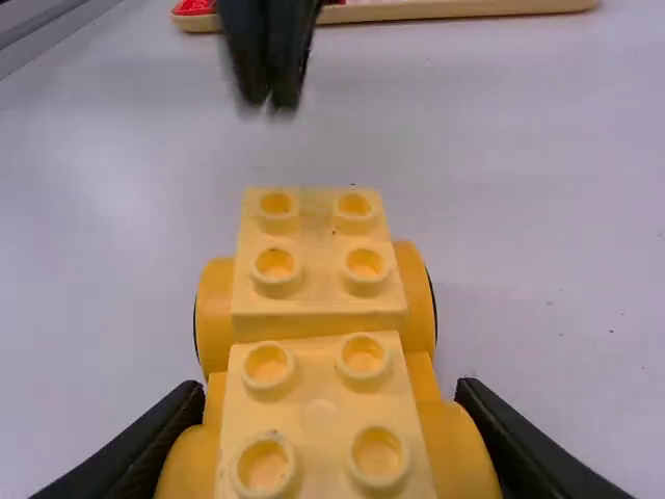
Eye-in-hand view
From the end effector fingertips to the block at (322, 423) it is 3 centimetres.
